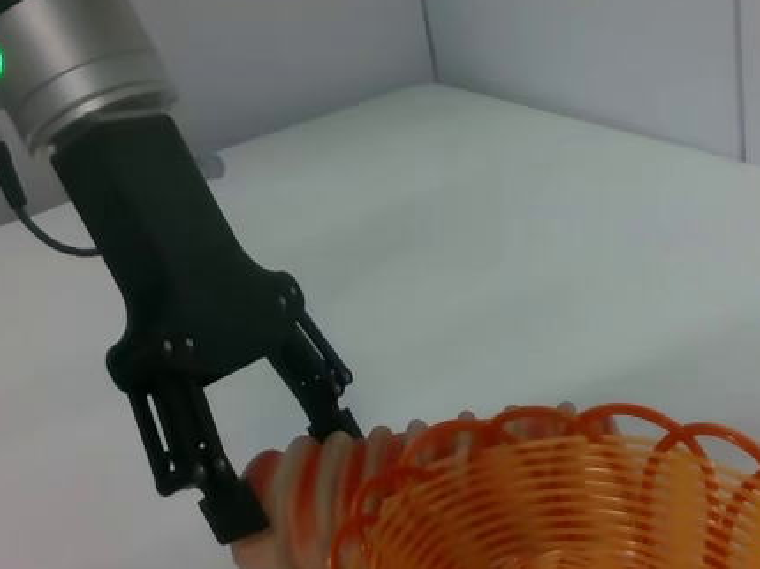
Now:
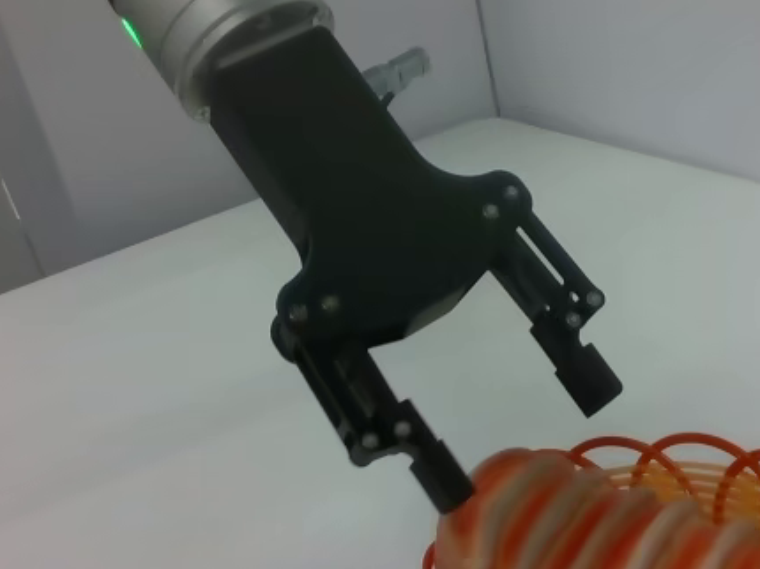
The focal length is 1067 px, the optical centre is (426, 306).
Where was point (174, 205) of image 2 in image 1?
hidden
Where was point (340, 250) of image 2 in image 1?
moved
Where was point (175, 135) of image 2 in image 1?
hidden
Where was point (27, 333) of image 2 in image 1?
out of view
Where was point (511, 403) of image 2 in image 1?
[442, 377]
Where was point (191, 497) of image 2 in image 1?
[96, 477]
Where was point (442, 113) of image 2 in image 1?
[379, 79]
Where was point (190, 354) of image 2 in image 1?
[103, 325]
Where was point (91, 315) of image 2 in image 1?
[0, 283]
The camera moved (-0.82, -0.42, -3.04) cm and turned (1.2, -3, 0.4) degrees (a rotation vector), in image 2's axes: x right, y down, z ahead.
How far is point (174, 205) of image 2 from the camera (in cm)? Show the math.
Same point in image 1: hidden, so can't triangulate
Estimated depth ≈ 95.4 cm
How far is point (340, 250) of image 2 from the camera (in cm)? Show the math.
Same point in image 1: it moved, so can't triangulate
Estimated depth ≈ 28.0 cm
